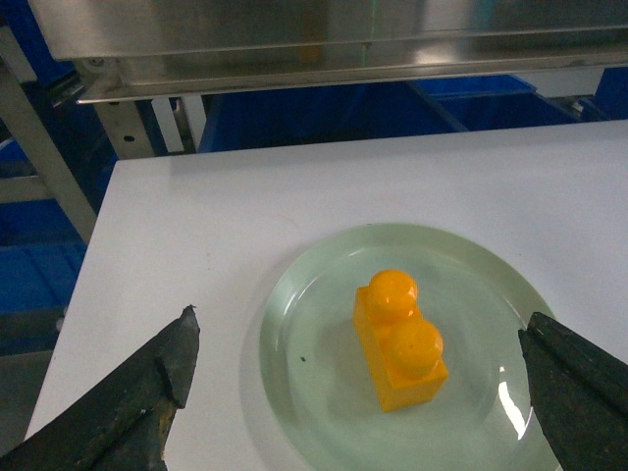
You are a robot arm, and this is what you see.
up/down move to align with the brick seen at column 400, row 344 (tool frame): down: 0.069 m
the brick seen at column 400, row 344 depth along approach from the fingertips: 0.065 m
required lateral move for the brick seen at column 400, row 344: right
